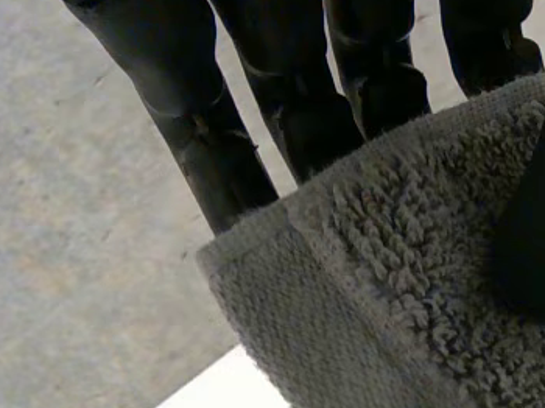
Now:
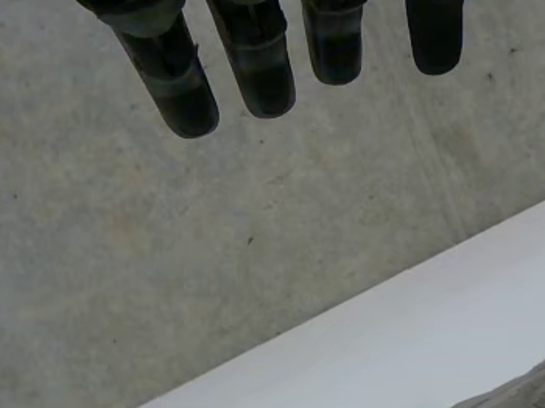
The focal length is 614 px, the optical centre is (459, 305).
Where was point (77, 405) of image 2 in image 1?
out of view
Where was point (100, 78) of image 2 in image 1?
out of view
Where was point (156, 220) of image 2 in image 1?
[78, 250]
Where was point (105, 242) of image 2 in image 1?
[24, 283]
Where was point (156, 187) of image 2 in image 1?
[71, 215]
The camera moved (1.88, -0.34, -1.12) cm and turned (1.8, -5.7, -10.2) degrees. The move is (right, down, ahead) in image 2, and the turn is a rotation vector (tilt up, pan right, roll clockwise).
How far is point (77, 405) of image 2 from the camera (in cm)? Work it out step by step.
Same point in image 1: out of view, so can't triangulate
Depth ≈ 58.0 cm
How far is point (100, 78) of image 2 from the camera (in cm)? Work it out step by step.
Same point in image 1: out of view, so can't triangulate
Depth ≈ 53.8 cm
